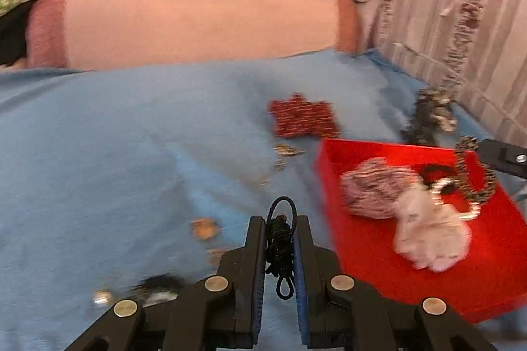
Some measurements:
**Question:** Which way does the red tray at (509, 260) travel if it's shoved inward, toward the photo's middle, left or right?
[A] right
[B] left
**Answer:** B

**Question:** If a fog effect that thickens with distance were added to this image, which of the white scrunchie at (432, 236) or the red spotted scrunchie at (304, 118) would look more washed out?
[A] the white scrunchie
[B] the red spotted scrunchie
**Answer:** B

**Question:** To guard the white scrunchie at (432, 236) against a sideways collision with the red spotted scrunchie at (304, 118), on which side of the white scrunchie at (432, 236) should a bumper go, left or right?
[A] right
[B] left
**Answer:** B

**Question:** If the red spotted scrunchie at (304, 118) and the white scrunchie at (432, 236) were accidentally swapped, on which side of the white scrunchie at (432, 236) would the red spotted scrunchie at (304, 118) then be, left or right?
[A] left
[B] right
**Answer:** B

